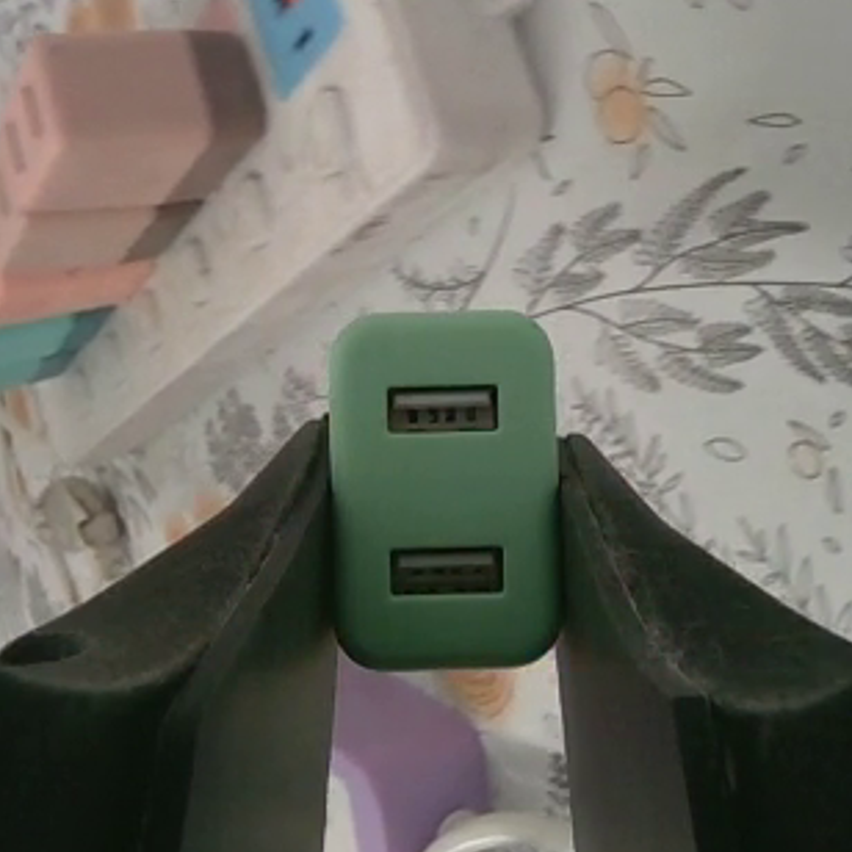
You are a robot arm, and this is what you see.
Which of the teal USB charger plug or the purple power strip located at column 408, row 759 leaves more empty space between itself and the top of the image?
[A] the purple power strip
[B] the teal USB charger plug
A
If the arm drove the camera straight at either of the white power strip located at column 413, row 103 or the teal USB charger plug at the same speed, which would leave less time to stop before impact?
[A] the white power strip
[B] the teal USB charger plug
B
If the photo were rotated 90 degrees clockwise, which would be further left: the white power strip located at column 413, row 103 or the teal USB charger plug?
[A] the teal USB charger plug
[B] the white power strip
A
